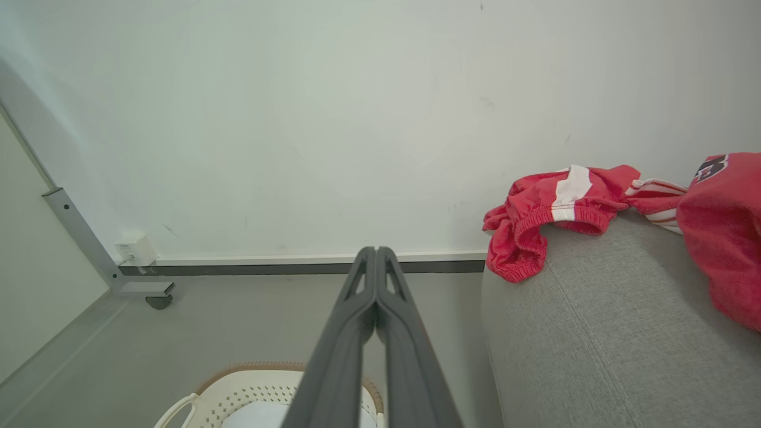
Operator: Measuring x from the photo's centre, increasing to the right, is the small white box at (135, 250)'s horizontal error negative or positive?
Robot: negative
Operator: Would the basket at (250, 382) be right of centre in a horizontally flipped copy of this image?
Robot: yes
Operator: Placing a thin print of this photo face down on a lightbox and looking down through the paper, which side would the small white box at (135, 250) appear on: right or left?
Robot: right
